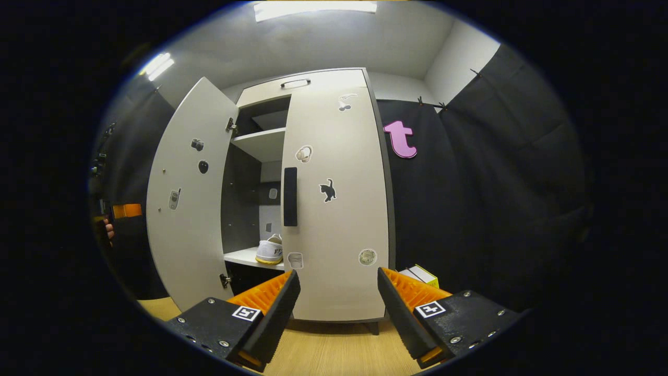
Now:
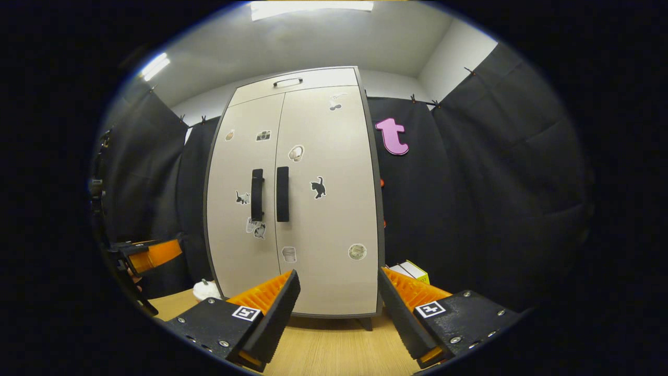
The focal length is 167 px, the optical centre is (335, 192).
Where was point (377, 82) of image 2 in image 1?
[383, 84]
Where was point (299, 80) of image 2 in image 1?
[307, 81]
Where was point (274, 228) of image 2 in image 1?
[280, 233]
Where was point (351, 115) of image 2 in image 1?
[361, 116]
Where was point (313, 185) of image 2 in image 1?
[322, 187]
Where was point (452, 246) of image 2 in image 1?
[460, 250]
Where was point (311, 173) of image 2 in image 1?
[320, 175]
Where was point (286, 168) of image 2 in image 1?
[294, 169]
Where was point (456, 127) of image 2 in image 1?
[464, 129]
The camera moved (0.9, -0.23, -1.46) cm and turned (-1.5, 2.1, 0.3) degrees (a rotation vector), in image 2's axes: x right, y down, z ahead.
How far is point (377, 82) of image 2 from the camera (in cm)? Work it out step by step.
Same point in image 1: (383, 84)
Lens distortion: too large to triangulate
Depth ≈ 153.5 cm
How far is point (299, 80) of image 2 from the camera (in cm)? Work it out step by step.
Same point in image 1: (307, 81)
Lens distortion: too large to triangulate
Depth ≈ 48.5 cm
